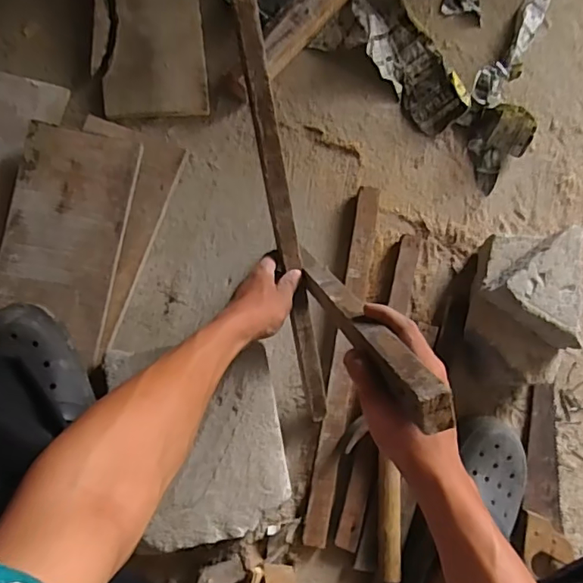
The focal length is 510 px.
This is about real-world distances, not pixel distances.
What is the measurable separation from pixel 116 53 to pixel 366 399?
64.1 centimetres

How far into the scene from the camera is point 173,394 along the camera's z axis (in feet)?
1.214

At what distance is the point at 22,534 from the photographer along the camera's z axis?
0.240 m

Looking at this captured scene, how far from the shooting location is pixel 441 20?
0.835 metres

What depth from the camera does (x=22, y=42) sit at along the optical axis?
770 mm

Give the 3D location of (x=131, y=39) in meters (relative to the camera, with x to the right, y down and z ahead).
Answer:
(-0.231, -0.361, 0.755)

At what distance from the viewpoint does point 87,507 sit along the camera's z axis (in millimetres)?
267

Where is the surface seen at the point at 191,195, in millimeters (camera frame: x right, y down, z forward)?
(-145, -138, 749)

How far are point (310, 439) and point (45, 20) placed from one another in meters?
0.723

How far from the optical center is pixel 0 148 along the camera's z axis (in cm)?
71.9

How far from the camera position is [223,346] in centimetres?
46.0

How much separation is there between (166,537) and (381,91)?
69.3 centimetres

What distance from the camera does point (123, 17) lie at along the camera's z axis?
0.760 m

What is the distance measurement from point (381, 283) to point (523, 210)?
25.5cm

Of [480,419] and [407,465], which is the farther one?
[480,419]

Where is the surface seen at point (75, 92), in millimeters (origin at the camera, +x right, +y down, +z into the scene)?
(-314, -288, 758)

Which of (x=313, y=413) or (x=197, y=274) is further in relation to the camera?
(x=197, y=274)

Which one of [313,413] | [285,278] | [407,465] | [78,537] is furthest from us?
[313,413]

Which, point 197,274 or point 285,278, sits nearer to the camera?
point 285,278

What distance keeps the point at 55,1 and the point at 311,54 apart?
1.265 ft

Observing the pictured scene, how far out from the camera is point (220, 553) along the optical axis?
641 millimetres

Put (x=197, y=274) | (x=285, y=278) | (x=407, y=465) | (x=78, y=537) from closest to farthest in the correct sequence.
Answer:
(x=78, y=537) → (x=407, y=465) → (x=285, y=278) → (x=197, y=274)

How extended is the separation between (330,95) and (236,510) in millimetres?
610
